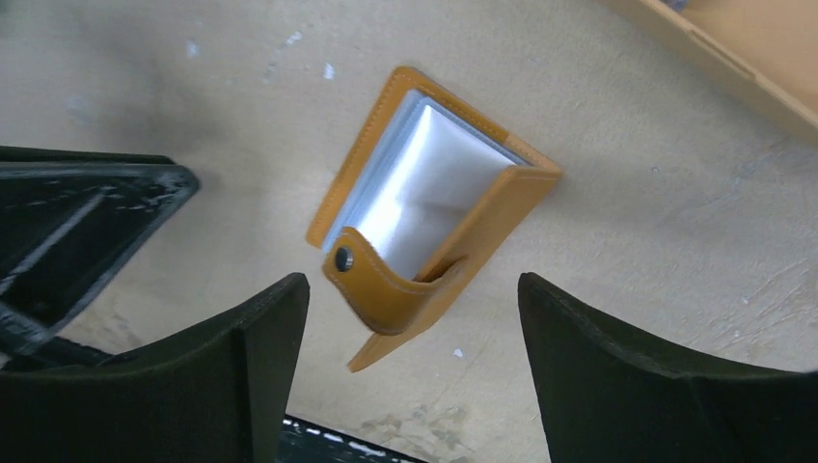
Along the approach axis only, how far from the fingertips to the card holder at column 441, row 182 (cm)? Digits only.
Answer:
6.7
